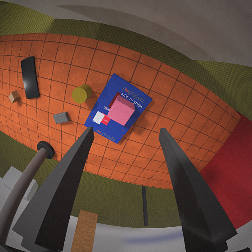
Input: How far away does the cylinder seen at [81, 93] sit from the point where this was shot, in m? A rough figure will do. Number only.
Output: 0.28
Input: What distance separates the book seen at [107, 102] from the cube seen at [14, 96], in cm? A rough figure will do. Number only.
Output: 36
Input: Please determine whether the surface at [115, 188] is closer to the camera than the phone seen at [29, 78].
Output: Nope
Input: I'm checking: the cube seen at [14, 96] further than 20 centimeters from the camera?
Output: Yep
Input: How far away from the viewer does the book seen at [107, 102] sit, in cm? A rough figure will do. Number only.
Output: 32
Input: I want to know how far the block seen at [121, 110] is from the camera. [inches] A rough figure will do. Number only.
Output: 11
